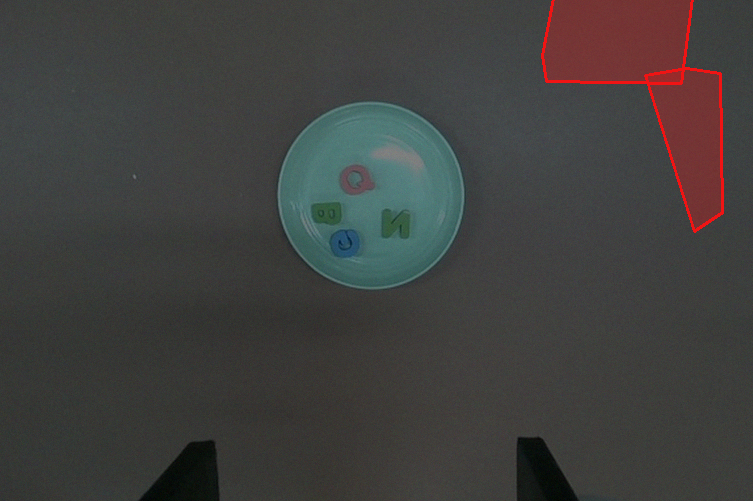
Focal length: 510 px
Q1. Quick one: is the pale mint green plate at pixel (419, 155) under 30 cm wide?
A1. Yes.

